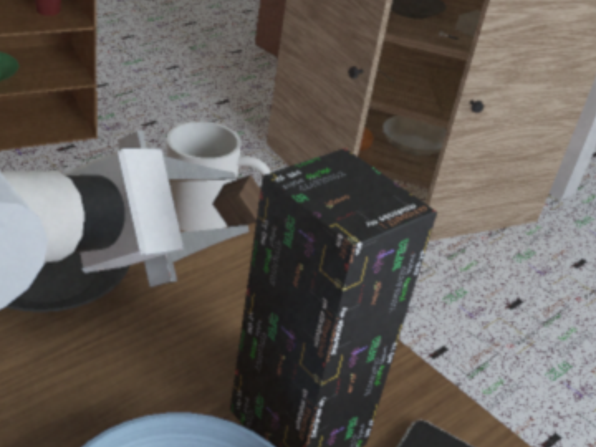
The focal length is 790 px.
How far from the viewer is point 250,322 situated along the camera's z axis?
539mm

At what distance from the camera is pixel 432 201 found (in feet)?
5.885

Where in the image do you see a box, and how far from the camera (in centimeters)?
(325, 305), 46.7 centimeters

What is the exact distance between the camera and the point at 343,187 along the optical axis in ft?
1.564

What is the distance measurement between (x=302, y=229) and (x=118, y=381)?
238mm

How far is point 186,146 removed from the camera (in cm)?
78.8

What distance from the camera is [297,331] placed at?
49.9 centimetres

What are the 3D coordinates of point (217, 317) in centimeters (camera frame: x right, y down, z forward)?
(-7.0, 8.2, 68.4)

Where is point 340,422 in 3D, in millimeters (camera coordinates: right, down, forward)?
(28, 137, 546)

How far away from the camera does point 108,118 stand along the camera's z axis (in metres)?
2.128

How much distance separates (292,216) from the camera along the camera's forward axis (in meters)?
0.466

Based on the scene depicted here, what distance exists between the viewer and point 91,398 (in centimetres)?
59.2

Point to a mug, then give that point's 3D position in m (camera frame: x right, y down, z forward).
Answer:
[202, 192], at (-0.091, -0.029, 0.747)
